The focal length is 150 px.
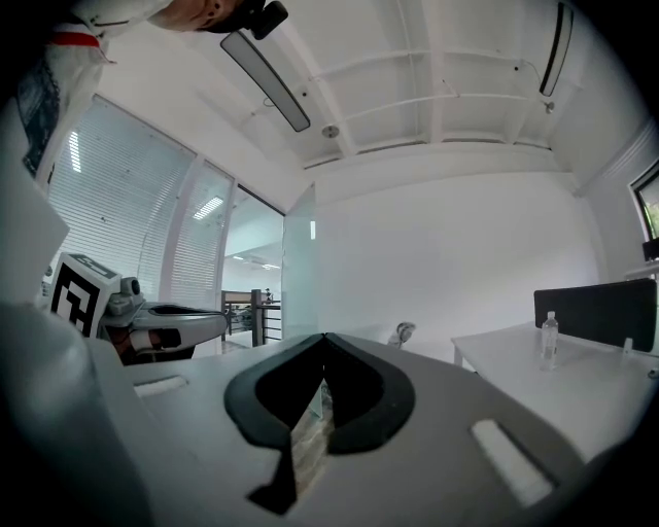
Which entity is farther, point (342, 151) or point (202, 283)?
point (342, 151)

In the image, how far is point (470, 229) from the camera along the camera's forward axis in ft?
4.38

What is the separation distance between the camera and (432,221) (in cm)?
152.4

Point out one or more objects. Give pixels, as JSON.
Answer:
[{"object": "distant glass door", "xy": [300, 279]}]

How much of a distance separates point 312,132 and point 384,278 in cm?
235.4

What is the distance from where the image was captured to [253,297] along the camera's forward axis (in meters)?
2.61

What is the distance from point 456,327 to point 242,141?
3017 mm

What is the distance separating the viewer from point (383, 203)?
180.9 cm

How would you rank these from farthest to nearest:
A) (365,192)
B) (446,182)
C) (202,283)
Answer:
(365,192), (446,182), (202,283)

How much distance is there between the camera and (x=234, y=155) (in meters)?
1.29

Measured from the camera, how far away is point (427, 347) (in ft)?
4.27

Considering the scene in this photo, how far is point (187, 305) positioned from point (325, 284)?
1.43m

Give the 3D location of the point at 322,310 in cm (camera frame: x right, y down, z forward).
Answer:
(-6.4, 65.1, 185.9)

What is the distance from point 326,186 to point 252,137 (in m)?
1.32

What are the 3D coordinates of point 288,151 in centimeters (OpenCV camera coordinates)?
(-64.5, -174.4, 224.7)

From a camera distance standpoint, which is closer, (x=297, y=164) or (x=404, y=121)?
(x=404, y=121)

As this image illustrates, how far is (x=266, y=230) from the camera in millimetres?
2867

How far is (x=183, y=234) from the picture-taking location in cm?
87.2
